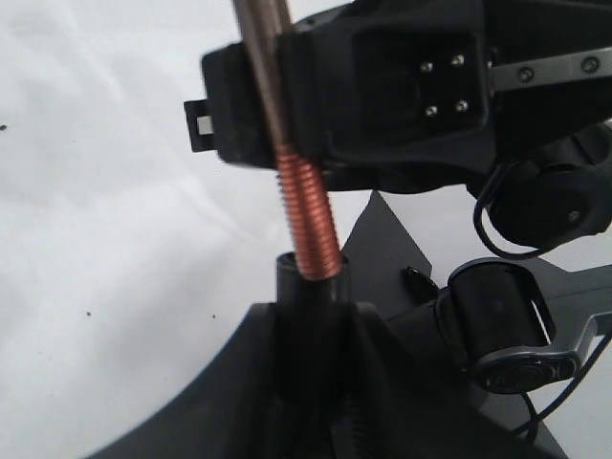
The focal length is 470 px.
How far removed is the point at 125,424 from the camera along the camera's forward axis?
24.4 centimetres

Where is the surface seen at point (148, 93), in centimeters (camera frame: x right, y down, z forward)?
(-13.0, -9.5, 39.0)

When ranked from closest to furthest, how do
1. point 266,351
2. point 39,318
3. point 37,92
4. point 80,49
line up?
point 266,351 < point 39,318 < point 37,92 < point 80,49

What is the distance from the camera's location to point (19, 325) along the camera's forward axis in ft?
0.75

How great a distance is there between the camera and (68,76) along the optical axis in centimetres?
33.1

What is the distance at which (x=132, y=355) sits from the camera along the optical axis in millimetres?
265

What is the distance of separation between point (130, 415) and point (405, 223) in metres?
0.53

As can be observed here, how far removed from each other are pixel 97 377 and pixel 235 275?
13.3cm

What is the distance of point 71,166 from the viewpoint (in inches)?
11.67

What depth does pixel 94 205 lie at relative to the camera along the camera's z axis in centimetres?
29.6

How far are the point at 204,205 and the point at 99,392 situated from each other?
0.544 feet

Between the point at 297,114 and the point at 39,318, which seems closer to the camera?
the point at 297,114

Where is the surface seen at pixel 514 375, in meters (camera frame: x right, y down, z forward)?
(0.153, 0.122, 0.350)

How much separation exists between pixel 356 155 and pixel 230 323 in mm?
258

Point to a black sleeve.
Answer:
[311,279]

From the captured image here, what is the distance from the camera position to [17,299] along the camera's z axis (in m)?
0.23

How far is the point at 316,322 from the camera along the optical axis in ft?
0.33

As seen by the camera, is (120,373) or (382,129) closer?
(382,129)
